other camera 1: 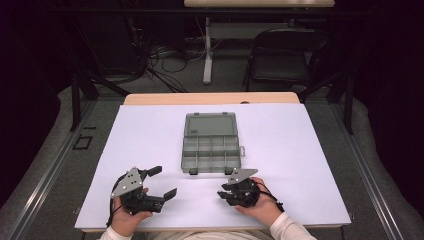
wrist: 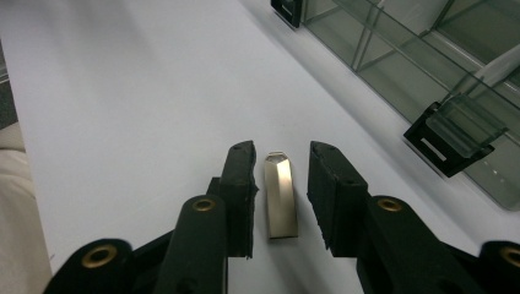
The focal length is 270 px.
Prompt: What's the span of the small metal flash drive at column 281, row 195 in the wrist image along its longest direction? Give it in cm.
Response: 3.8

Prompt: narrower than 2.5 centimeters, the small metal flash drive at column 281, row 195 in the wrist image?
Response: yes

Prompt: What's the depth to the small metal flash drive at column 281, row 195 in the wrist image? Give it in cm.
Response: 11.6

